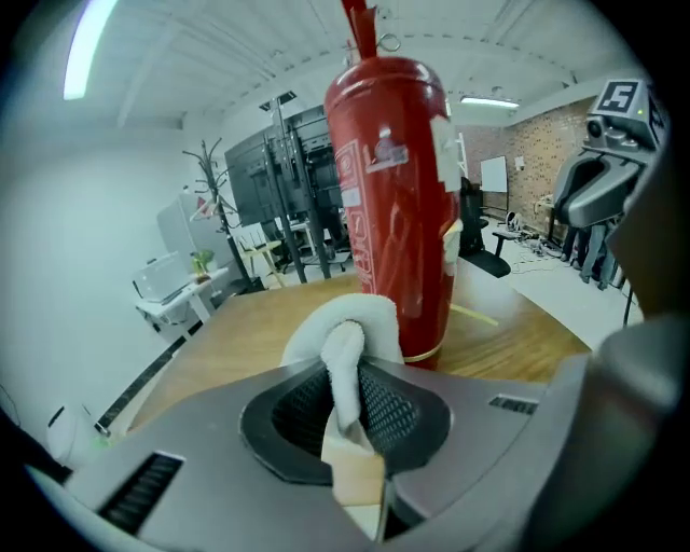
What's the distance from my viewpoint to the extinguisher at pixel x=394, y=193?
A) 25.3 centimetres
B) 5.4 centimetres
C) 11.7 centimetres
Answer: C) 11.7 centimetres
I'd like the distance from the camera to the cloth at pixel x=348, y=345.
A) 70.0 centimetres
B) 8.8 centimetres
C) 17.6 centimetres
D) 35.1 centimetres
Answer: B) 8.8 centimetres
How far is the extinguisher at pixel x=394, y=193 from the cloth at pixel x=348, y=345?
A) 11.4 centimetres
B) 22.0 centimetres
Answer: A) 11.4 centimetres
